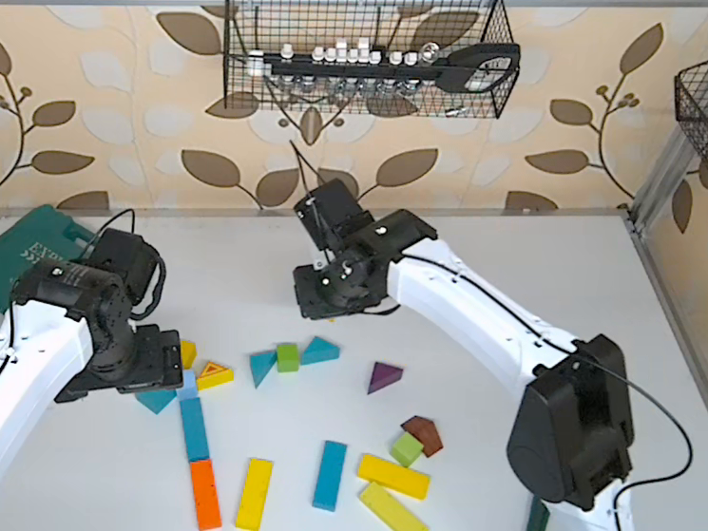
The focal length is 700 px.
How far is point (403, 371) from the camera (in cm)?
101.1
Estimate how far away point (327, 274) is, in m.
0.810
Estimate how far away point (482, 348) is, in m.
0.618
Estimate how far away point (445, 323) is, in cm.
64.5
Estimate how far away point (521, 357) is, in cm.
57.6
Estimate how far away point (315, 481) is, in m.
0.917
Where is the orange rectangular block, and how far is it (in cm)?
(205, 499), 90.1 cm
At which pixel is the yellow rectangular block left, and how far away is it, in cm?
(254, 494), 90.4 cm
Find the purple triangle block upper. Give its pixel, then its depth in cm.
(382, 375), 100.0 cm
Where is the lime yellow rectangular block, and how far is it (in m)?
(409, 527), 0.877 m
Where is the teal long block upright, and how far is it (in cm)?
(329, 469), 92.8 cm
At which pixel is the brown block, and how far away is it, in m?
(421, 426), 0.950 m
